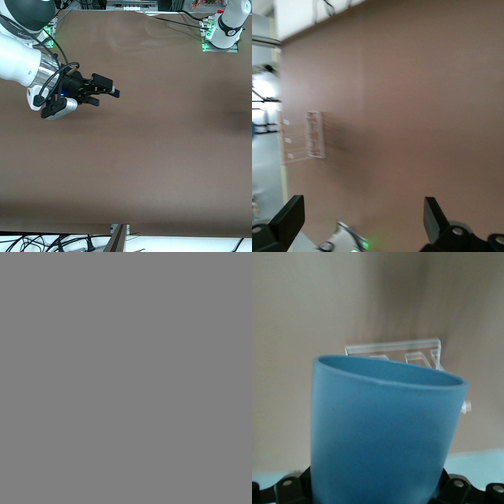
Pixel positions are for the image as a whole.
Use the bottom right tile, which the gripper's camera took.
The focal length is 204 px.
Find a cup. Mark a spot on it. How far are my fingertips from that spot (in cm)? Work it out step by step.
Where the fingertips would meet: at (378, 457), depth ≈ 16.4 cm
Cup: at (382, 432), depth ≈ 7.5 cm
Ahead = object depth − fingertip depth = 7.5 − 16.4 = -8.9 cm
Right of the fingertips ≈ 0.7 cm
Down from the fingertips ≈ -4.3 cm
Distance = √(ahead² + right² + down²) = √((-8.9)² + 0.7² + (-4.3)²) = 9.9 cm
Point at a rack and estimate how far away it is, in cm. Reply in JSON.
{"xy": [395, 349], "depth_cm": 48.6}
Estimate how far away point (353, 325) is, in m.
0.437
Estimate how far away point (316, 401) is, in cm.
8.5
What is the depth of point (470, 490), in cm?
10.5
